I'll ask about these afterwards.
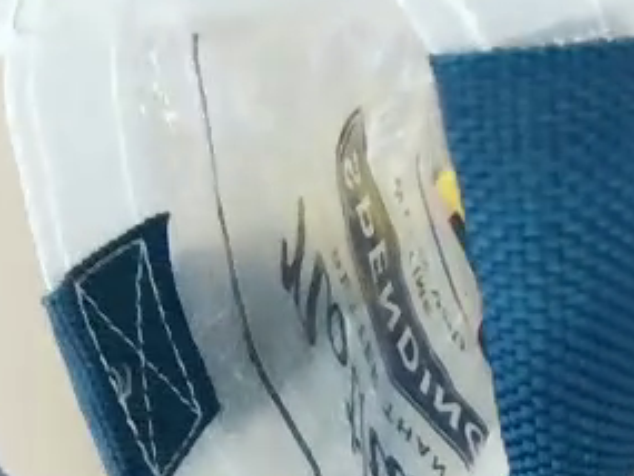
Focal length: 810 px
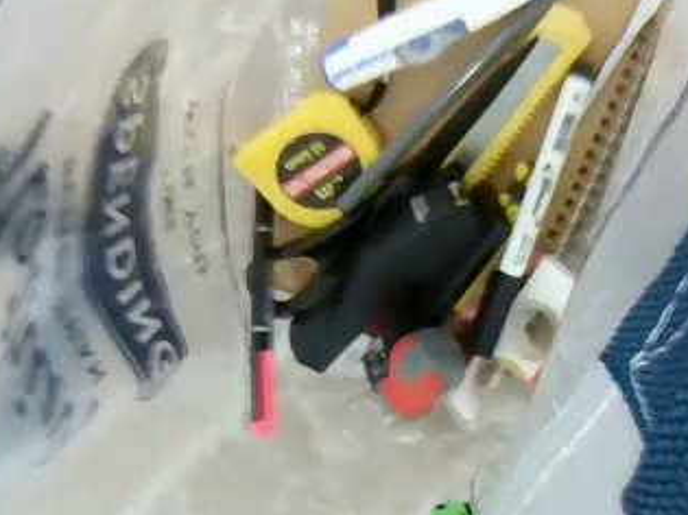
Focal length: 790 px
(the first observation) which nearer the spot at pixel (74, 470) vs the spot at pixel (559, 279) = the spot at pixel (559, 279)
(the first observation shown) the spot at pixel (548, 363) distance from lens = 81 millimeters
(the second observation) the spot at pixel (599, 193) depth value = 325 millimeters
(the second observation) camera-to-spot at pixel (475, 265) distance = 330 millimeters
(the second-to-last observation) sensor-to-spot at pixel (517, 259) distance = 79 millimeters
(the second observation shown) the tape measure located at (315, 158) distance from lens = 338 millimeters
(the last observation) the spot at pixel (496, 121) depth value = 324 millimeters
